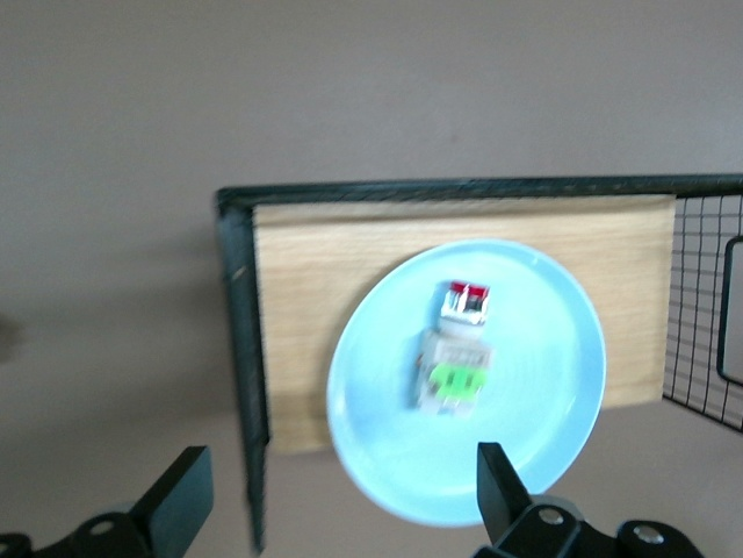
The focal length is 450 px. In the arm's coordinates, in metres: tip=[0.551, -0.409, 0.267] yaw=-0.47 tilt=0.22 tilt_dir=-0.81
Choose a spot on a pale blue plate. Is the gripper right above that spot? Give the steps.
Pale blue plate: pixel (411, 459)
Where the gripper would land: (318, 355)
Error right in the picture ~ 0.058 m
Error up in the picture ~ -0.075 m
Picture right, in the arm's axes = (cos(yaw), sin(yaw)) = (cos(-0.47), sin(-0.47)) = (0.892, -0.453)
Picture up, in the arm's axes = (-sin(yaw), cos(yaw)) = (0.453, 0.892)
Move = error right * picture right + error up * picture up = 0.058 * (0.892, -0.453) + (-0.075) * (0.453, 0.892) = (0.018, -0.093) m
Target = tip + move = (0.551, -0.409) + (0.018, -0.093) = (0.569, -0.502) m
Length of the move = sqrt(0.018**2 + (-0.093)**2) = 0.095 m
Lined up (within 0.02 m)? 0.095 >= 0.02, so no
